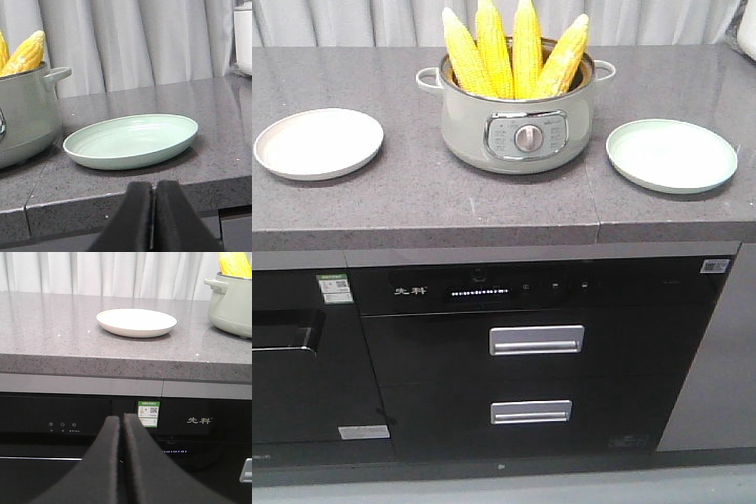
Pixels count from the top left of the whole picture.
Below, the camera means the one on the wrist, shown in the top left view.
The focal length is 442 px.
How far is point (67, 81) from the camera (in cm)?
114.2
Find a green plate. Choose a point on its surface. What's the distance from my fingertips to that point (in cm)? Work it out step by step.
Where the fingertips would meet: at (151, 218), depth ~ 12.0 cm
Green plate: at (129, 140), depth ~ 68.3 cm
Ahead = object depth - fingertip depth = 68.3 - 12.0 = 56.3 cm
Right of the fingertips ~ -3.2 cm
Down from the fingertips ~ 2.1 cm
Straight-line distance = sqrt(ahead**2 + right**2 + down**2) = sqrt(56.3**2 + (-3.2)**2 + 2.1**2) = 56.4 cm
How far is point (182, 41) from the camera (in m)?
1.132
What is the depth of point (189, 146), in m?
0.648
